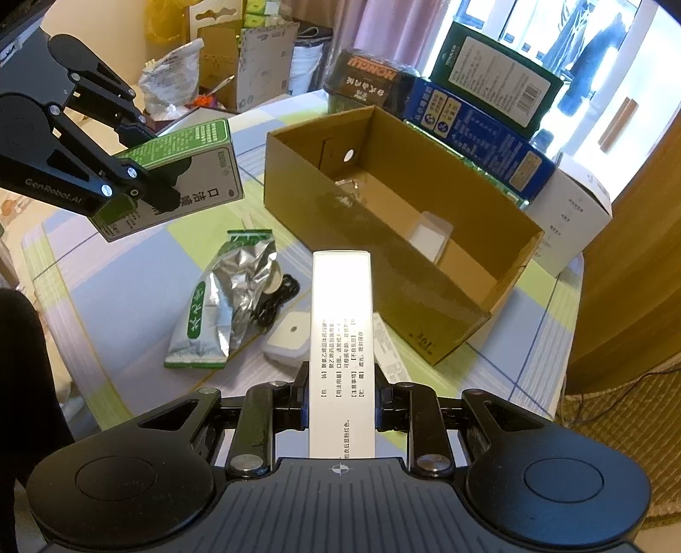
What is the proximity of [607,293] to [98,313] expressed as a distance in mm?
1035

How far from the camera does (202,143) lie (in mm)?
166

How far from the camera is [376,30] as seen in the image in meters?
1.204

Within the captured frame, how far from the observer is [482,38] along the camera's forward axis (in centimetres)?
33.7

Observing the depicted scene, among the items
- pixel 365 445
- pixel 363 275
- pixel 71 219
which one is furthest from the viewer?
pixel 71 219

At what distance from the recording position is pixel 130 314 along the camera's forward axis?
32.6 centimetres

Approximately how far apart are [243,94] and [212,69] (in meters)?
0.185

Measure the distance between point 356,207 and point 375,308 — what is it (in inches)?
5.30

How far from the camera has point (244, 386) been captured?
1.042 ft

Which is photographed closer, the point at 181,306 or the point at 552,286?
the point at 181,306

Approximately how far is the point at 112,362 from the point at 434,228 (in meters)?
0.486

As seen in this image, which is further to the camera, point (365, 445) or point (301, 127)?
point (301, 127)

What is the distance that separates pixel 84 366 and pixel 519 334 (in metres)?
0.594

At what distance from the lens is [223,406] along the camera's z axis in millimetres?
89

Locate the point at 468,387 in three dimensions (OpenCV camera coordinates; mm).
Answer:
(166, 119, 373)

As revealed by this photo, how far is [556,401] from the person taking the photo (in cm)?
38.3

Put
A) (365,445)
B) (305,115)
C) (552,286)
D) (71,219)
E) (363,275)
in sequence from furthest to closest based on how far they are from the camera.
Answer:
(305,115) > (552,286) > (71,219) > (363,275) > (365,445)

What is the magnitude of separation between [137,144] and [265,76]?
133.9 centimetres

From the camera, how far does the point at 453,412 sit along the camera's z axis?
0.088 metres

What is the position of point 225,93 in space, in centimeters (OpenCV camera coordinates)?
(-46.8, -83.9, 107.9)

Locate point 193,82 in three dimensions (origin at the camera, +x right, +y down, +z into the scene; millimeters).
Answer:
(-576, -849, 972)

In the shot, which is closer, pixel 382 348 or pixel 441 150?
pixel 382 348

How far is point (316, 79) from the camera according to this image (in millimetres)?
1526
